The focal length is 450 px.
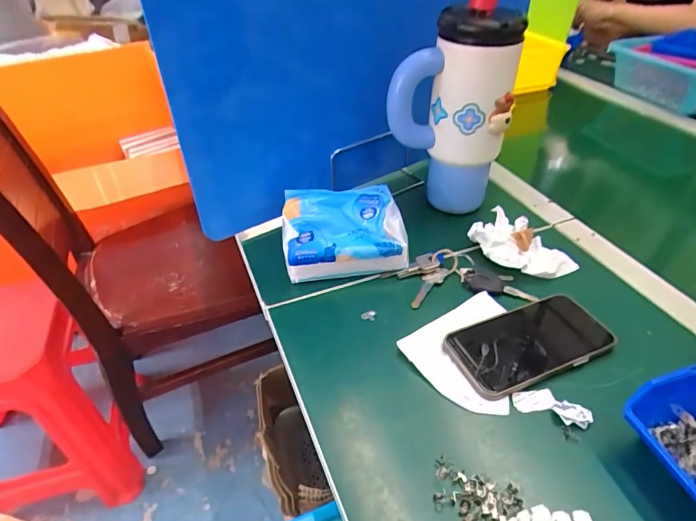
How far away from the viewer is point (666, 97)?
0.939m

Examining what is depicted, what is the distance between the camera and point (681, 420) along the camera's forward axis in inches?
15.03

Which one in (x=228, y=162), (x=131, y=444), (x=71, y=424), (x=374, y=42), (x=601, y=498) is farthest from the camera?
(x=131, y=444)

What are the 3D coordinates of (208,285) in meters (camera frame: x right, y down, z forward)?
(-0.299, 0.053, 0.972)

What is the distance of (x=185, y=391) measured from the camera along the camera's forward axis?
119.4cm

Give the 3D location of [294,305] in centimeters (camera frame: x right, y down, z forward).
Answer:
(-5.9, 5.0, 50.4)

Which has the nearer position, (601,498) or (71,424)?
(601,498)

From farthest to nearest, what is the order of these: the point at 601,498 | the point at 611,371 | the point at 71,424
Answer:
the point at 71,424 → the point at 611,371 → the point at 601,498

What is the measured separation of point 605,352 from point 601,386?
1.60 inches

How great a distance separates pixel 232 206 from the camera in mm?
590

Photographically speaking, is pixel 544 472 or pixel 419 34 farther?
pixel 419 34

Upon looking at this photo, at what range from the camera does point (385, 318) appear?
0.483m

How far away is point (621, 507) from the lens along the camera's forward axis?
34.3 centimetres

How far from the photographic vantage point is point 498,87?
1.686 ft

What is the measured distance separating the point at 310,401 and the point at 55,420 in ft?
2.305

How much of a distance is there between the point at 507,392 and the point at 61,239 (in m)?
1.030

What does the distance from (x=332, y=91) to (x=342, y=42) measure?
0.249 ft

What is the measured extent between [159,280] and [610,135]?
1088 mm

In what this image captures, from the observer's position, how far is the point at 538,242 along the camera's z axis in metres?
0.569

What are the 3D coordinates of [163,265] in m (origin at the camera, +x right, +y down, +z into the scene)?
(-0.422, 0.010, 1.037)

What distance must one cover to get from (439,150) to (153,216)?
33.96 inches

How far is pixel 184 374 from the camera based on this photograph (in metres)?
1.030

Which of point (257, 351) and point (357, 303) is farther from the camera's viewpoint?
point (257, 351)
